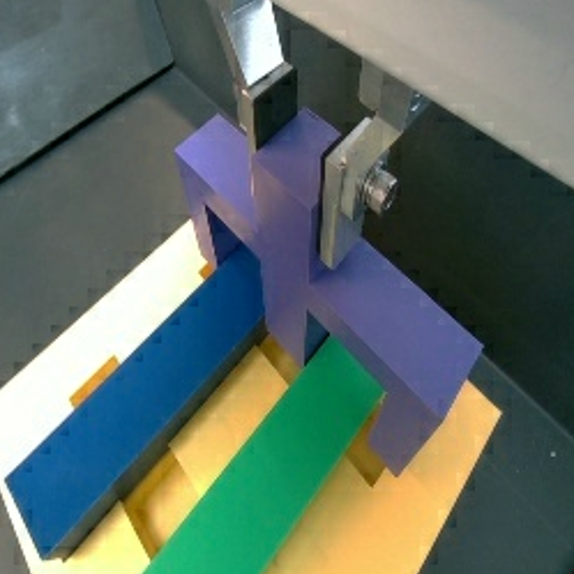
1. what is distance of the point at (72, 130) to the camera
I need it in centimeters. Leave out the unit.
41.2
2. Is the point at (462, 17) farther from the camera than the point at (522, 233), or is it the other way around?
point at (522, 233)
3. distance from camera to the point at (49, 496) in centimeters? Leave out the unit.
17.3
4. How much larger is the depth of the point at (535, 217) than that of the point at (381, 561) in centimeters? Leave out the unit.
4.7
